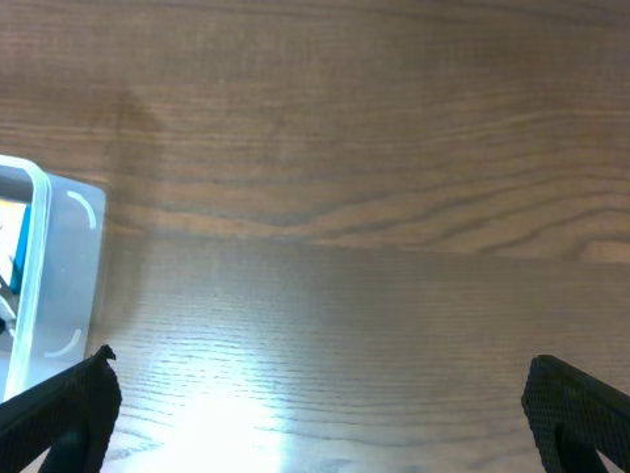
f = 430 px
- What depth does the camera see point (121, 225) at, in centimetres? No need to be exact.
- 37 centimetres.
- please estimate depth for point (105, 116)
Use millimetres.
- The depth is 373 millimetres.
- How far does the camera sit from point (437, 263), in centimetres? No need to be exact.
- Roughly 35 centimetres from the viewpoint.
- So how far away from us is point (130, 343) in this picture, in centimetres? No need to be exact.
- Roughly 37 centimetres.
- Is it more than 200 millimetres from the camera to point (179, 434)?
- yes
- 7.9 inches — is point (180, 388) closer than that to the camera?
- no
